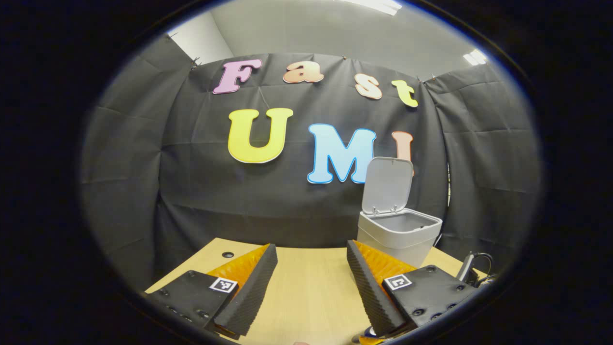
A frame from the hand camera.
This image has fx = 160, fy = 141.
[request] What's the camera depth reading for the point at (357, 270)?
[reply] 0.094 meters
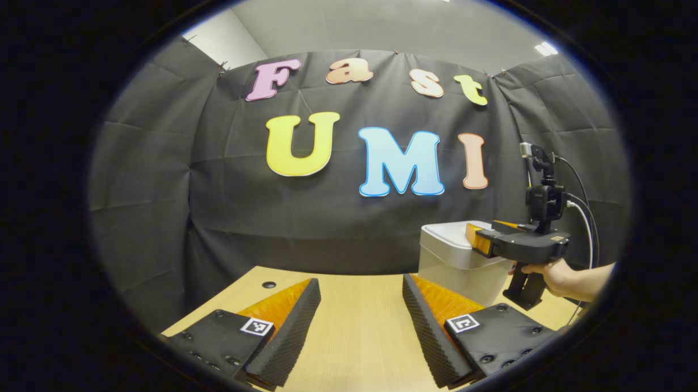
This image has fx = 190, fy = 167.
[request] What's the camera depth reading for the white garbage bin near (456, 263)?
[reply] 0.278 meters
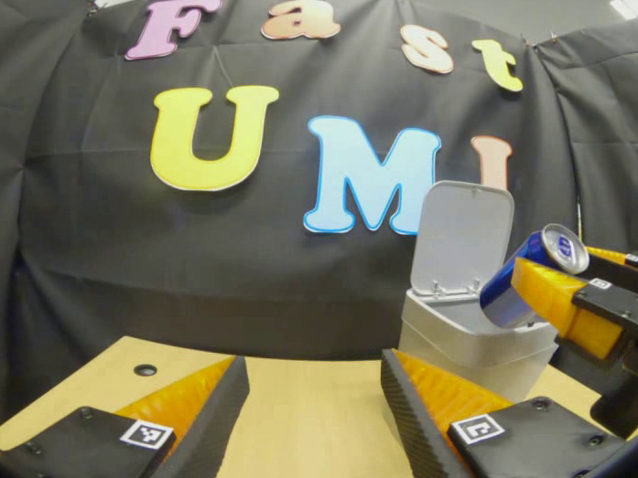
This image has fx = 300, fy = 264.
[request] What's the camera depth reading for the lid near (460, 236)?
[reply] 0.476 meters
